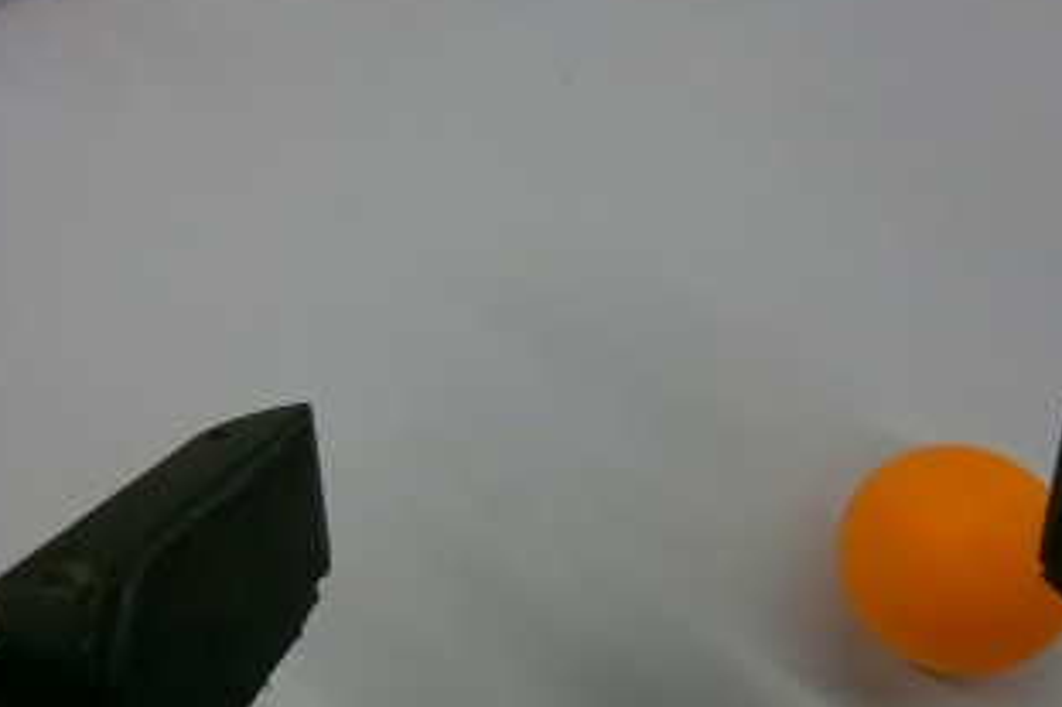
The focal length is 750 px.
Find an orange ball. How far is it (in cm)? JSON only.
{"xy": [951, 558], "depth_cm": 11.5}
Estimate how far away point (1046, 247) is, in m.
0.197
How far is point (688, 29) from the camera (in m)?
0.250
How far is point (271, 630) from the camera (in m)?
0.073
